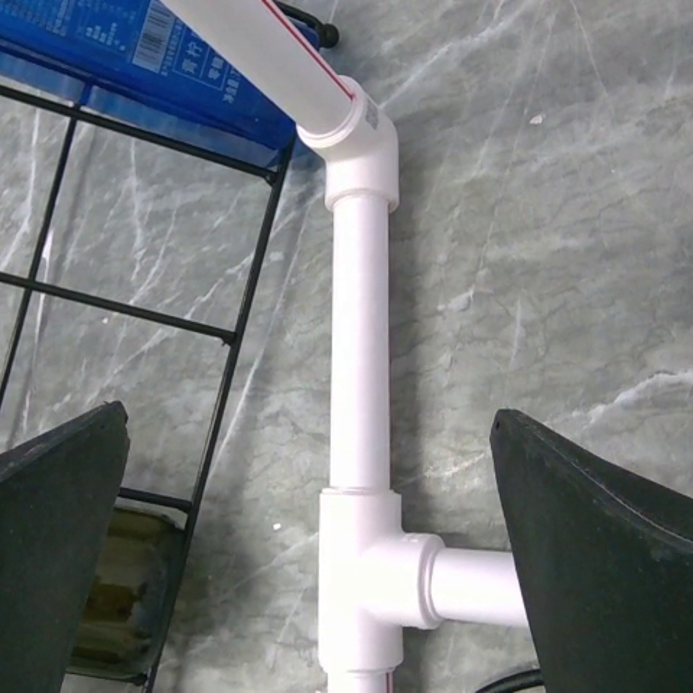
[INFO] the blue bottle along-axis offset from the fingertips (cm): 19
